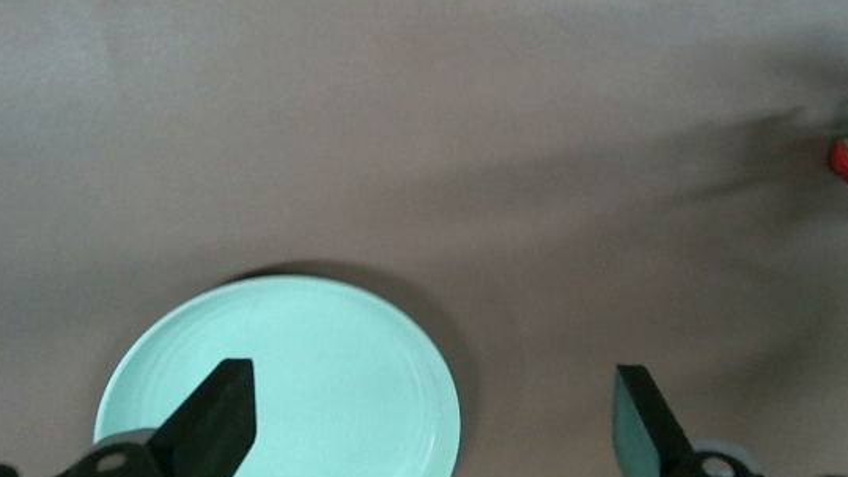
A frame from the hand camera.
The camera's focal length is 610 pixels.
In the wrist cam view, is the mint-green plate at 354,451 up or down from where the gripper points, and by how much? Reply in plain English.
Answer:
Move 5.1 inches down.
How far away along the pointing direction is the mint-green plate at 354,451 from the gripper fingertips? Reply in plain English.
Answer:
The mint-green plate at 354,451 is 7.8 inches ahead.
Side offset from my fingertips to the mint-green plate at 354,451? Reply in plain English.
Answer:
It comes to 2.5 inches to the left.
